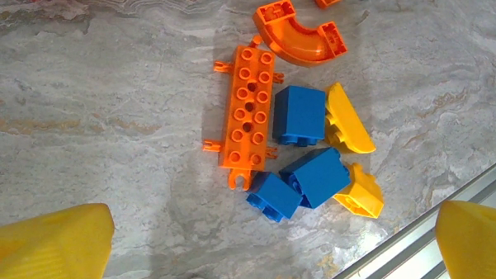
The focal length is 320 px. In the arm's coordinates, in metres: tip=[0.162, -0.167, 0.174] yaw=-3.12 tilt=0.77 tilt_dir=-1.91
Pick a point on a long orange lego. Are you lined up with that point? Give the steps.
Long orange lego: pixel (244, 152)
Going straight down, the gripper lands at: (200, 200)
Gap right in the picture: about 0.028 m
Gap up in the picture: about 0.034 m
Picture right, in the arm's axes = (cos(yaw), sin(yaw)) = (cos(-3.12), sin(-3.12)) = (-1.000, -0.022)
Picture up, in the arm's axes = (-sin(yaw), cos(yaw)) = (0.022, -1.000)
Move = gap right * picture right + gap up * picture up = 0.028 * (-1.000, -0.022) + 0.034 * (0.022, -1.000) = (-0.027, -0.035) m
Goal = tip + move = (0.162, -0.167) + (-0.027, -0.035) = (0.135, -0.202) m
Length of the move = sqrt((-0.027)^2 + (-0.035)^2) = 0.044 m
Lined up (within 0.02 m)? 0.044 >= 0.02, so no
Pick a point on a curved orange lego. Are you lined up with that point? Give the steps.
Curved orange lego: pixel (307, 47)
Going straight down, the gripper lands at: (200, 200)
Gap right in the picture: about 0.084 m
Gap up in the picture: about 0.128 m
Picture right, in the arm's axes = (cos(yaw), sin(yaw)) = (cos(-3.12), sin(-3.12)) = (-1.000, -0.022)
Picture up, in the arm's axes = (-sin(yaw), cos(yaw)) = (0.022, -1.000)
Move = gap right * picture right + gap up * picture up = 0.084 * (-1.000, -0.022) + 0.128 * (0.022, -1.000) = (-0.081, -0.130) m
Goal = tip + move = (0.162, -0.167) + (-0.081, -0.130) = (0.081, -0.297) m
Length of the move = sqrt((-0.081)^2 + (-0.130)^2) = 0.153 m
Lined up (within 0.02 m)? 0.153 >= 0.02, so no
